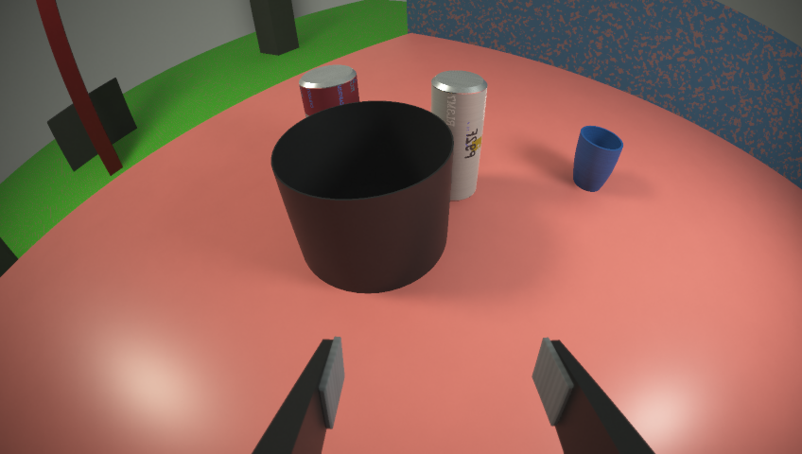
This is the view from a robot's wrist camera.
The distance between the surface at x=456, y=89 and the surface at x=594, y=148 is 17.9 centimetres.
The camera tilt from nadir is 44 degrees.
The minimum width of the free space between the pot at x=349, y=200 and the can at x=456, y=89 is 0.8 centimetres.
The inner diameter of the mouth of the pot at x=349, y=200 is 14.7 centimetres.
